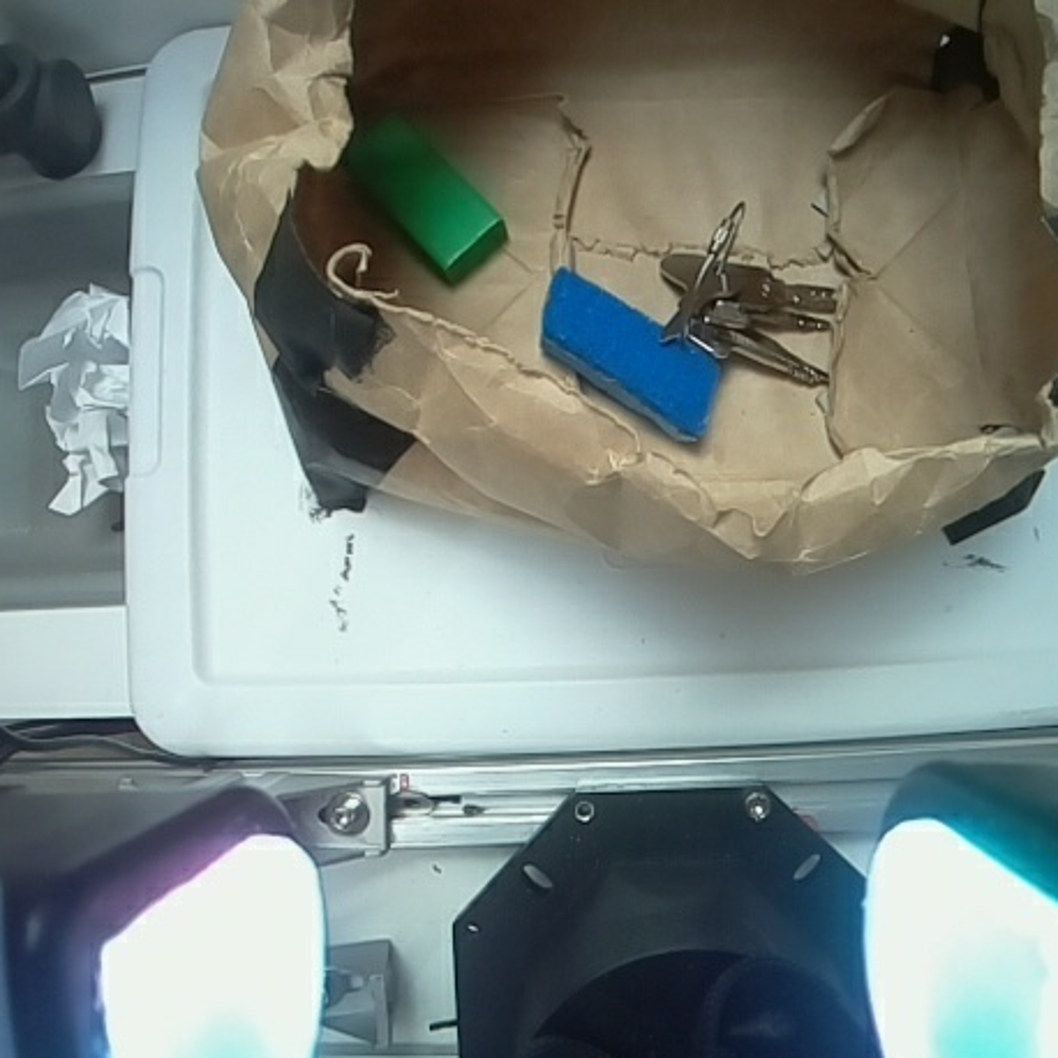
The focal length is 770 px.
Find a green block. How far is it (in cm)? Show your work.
Pixel: (421, 199)
Edges: (362, 128), (482, 262)
Size in pixels = sqrt((482 - 362)^2 + (262 - 128)^2) = 180 px
Actual size: about 6.9 cm
Distance = focal length * actual size / size in pixels = 770 * 6.9 / 180 = 29.5 cm
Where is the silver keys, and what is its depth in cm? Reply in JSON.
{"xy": [742, 303], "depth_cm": 28.3}
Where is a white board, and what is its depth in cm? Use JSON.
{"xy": [680, 638], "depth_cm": 28.1}
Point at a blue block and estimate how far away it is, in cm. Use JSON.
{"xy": [629, 354], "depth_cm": 26.6}
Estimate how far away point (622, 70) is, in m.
0.291
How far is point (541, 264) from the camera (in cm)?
29.0
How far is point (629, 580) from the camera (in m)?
0.283
